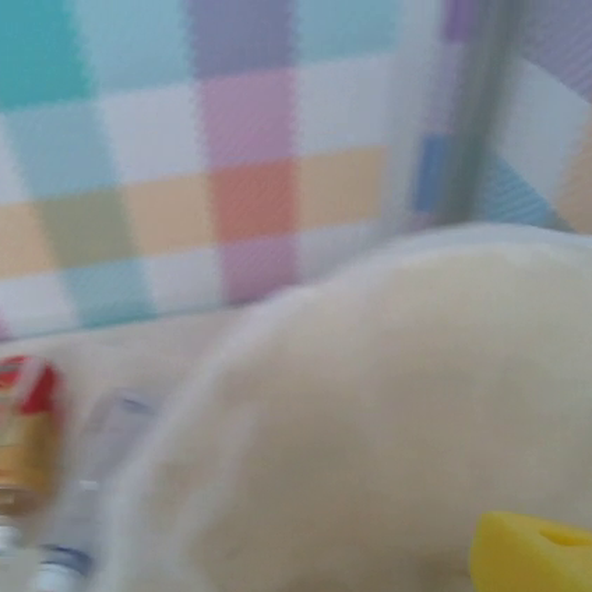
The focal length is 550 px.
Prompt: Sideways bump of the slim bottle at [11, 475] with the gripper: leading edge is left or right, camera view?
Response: left

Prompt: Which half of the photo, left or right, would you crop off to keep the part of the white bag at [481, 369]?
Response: left

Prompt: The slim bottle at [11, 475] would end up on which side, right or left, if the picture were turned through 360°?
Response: left

